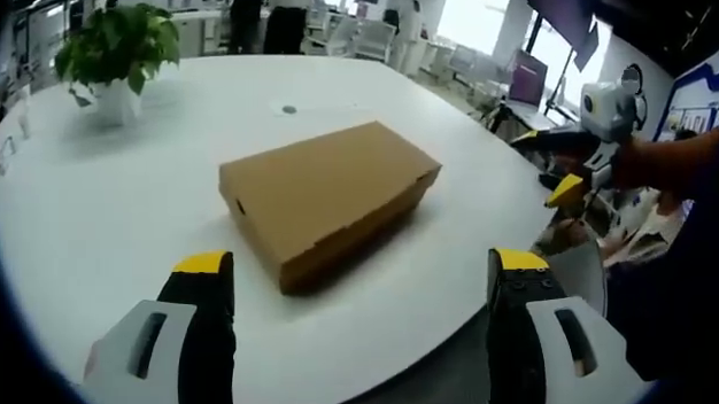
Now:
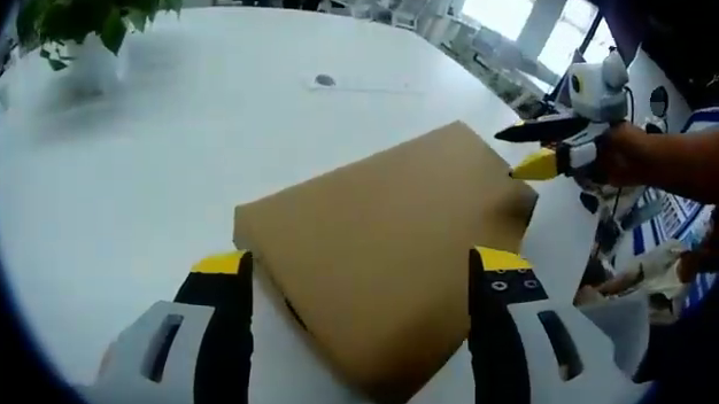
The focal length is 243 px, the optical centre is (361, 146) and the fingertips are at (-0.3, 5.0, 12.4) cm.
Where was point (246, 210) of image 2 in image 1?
[227, 167]
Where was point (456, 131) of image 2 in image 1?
[376, 128]
